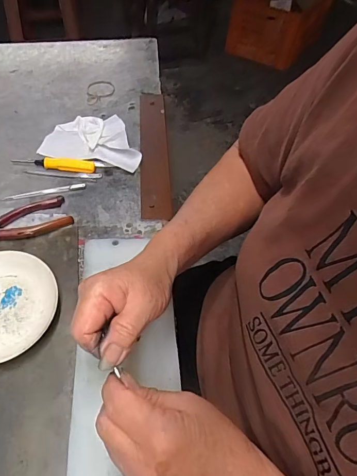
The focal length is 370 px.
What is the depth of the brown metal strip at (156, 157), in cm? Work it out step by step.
Edge pixels: (153, 94), (157, 219)
True size ≈ 17.8 cm
Size in pixels = sqrt((157 - 153)^2 + (219 - 94)^2) = 125 px
Depth = focal length * true size / size in pixels = 370 * 17.8 / 125 = 52.7 cm
